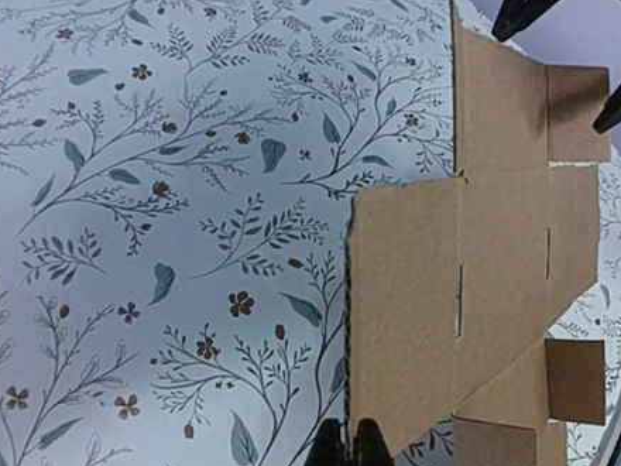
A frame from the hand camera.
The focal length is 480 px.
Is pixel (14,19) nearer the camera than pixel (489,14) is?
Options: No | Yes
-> Yes
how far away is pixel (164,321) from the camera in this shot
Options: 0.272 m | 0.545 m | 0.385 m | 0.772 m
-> 0.272 m
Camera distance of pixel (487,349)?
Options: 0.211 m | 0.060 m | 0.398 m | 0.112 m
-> 0.211 m
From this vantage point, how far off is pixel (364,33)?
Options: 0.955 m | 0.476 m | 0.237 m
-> 0.476 m
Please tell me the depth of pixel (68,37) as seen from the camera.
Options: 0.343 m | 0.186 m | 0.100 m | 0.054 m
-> 0.343 m
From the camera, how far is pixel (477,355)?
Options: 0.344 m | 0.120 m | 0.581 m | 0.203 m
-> 0.203 m
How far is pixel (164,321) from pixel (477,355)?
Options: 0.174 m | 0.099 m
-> 0.174 m
